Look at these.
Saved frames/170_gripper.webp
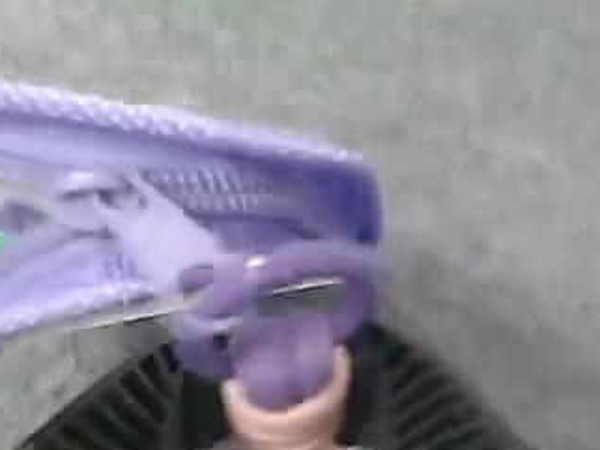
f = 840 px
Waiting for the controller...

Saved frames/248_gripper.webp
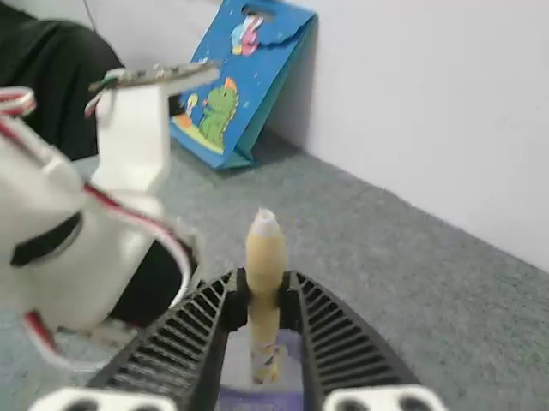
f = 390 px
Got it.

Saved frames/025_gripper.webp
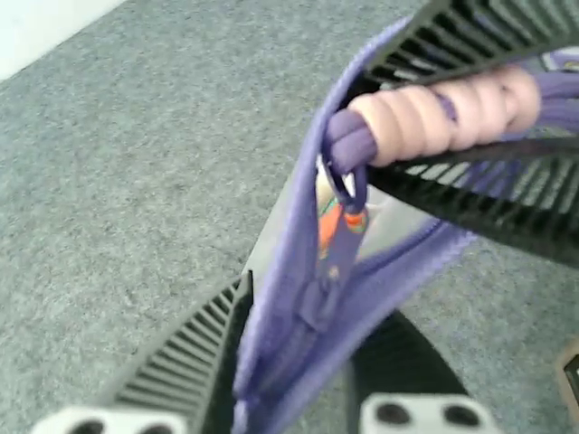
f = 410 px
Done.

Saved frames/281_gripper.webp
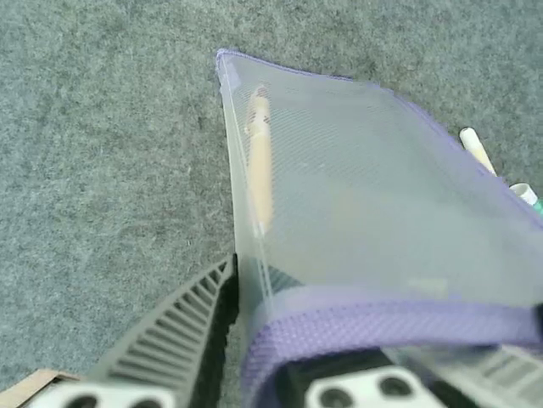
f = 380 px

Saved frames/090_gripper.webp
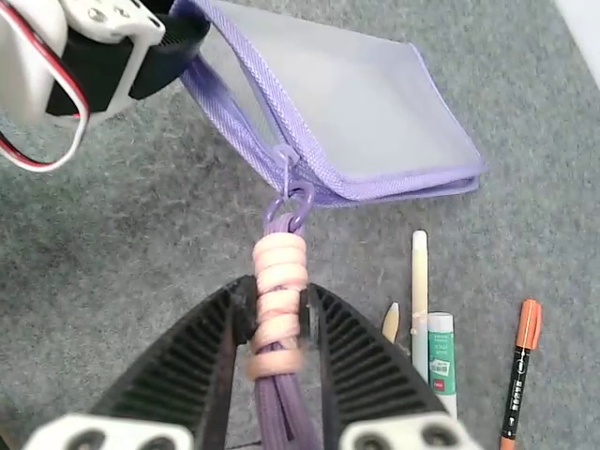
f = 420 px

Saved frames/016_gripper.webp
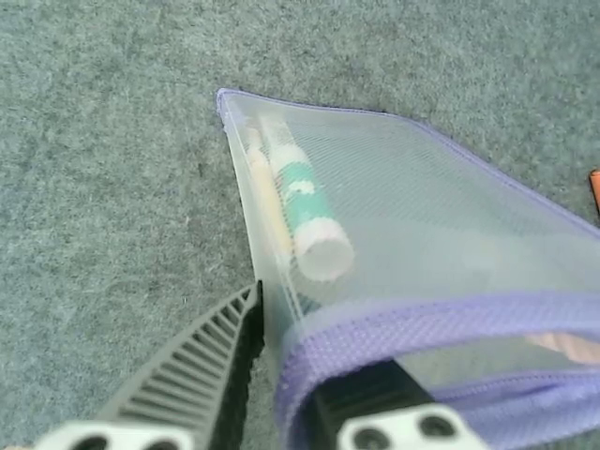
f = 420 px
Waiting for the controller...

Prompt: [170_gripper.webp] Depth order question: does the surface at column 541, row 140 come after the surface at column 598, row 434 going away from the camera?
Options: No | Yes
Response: Yes

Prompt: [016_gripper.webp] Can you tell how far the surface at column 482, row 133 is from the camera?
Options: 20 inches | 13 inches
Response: 13 inches

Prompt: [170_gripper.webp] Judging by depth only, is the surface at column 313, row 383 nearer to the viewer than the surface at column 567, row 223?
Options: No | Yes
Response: Yes

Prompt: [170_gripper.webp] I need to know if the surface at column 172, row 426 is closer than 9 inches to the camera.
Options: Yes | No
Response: Yes

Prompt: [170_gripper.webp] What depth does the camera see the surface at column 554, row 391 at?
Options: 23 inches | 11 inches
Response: 11 inches

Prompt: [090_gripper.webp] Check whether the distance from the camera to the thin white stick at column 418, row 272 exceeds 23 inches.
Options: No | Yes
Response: No

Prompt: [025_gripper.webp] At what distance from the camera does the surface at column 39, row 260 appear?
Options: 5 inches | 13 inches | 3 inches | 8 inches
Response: 13 inches

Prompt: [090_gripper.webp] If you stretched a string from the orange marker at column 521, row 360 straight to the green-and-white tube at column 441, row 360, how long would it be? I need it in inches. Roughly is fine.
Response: 3 inches.

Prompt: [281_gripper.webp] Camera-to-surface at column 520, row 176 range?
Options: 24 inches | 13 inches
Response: 13 inches

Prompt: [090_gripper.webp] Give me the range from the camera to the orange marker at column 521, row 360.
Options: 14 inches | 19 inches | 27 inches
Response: 14 inches

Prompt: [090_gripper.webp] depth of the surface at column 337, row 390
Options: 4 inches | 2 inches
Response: 4 inches

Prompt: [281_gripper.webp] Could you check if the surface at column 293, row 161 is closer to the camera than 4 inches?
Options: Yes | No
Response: No

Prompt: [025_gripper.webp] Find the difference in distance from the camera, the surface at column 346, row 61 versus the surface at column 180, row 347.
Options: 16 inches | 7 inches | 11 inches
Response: 11 inches

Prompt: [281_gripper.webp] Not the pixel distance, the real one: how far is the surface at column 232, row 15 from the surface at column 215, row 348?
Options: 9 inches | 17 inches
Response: 9 inches

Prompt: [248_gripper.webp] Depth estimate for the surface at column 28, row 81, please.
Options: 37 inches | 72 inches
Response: 37 inches

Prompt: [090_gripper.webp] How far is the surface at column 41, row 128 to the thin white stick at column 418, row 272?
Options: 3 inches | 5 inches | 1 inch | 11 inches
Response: 11 inches

